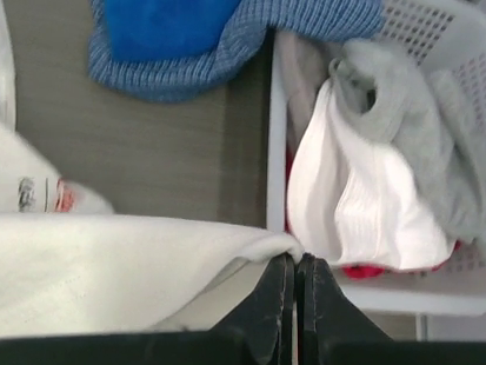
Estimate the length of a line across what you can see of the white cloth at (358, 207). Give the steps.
True size ~ 15.3 cm
Edge pixels: (298, 147), (420, 268)
Size in pixels = sqrt((420 - 298)**2 + (268 - 147)**2) = 172 px
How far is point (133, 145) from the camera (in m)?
0.444
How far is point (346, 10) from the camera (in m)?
0.403
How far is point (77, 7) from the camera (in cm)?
46.3
